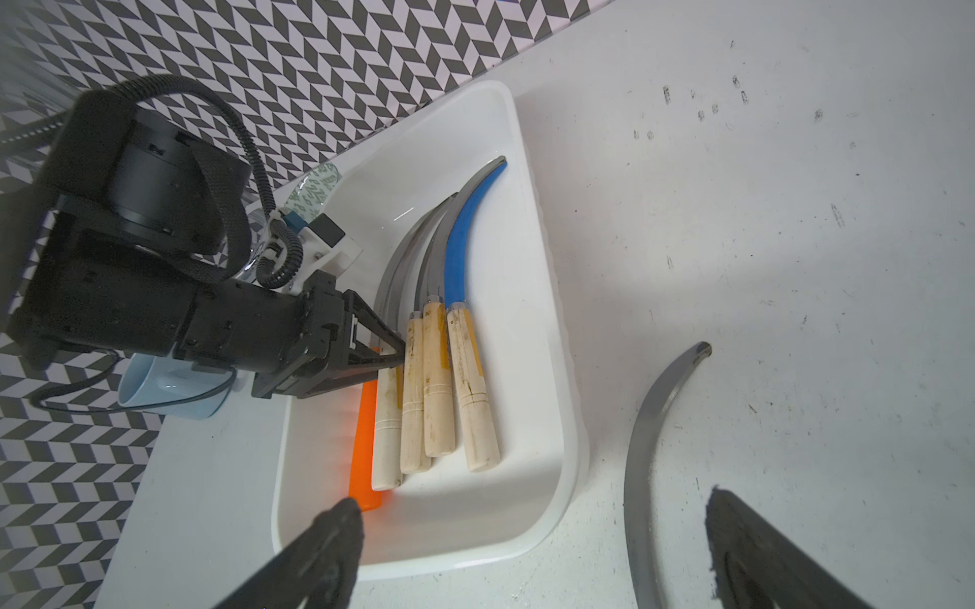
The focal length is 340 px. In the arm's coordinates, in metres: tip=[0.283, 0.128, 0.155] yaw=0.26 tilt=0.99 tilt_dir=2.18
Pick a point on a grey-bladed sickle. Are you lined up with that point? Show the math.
Grey-bladed sickle: pixel (641, 447)
Where the gripper would land if lowered vertically: (616, 499)
Error right in the image: about 0.020 m
Error up in the image: about 0.028 m
Image right, in the arm's axes = (cos(yaw), sin(yaw)) = (cos(0.26), sin(0.26)) = (0.966, 0.257)
Image up, in the arm's axes = (-sin(yaw), cos(yaw)) = (-0.257, 0.966)
Move = error right * image right + error up * image up = 0.020 * (0.966, 0.257) + 0.028 * (-0.257, 0.966) = (0.012, 0.032) m
Goal = tip + move = (0.283, 0.128) + (0.012, 0.032) = (0.295, 0.160) m
Length of the move = sqrt(0.012^2 + 0.032^2) = 0.034 m
Lined up (within 0.02 m)? 0.034 >= 0.02, so no
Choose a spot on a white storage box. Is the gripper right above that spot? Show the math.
White storage box: pixel (570, 421)
Where the gripper would land if lowered vertically: (616, 499)
Error right in the image: about -0.004 m
Error up in the image: about 0.033 m
Image right, in the arm's axes = (cos(yaw), sin(yaw)) = (cos(0.26), sin(0.26)) = (0.966, 0.257)
Image up, in the arm's axes = (-sin(yaw), cos(yaw)) = (-0.257, 0.966)
Move = error right * image right + error up * image up = -0.004 * (0.966, 0.257) + 0.033 * (-0.257, 0.966) = (-0.012, 0.031) m
Goal = tip + move = (0.283, 0.128) + (-0.012, 0.031) = (0.271, 0.159) m
Length of the move = sqrt((-0.012)^2 + 0.031^2) = 0.033 m
Lined up (within 0.02 m)? 0.033 >= 0.02, so no
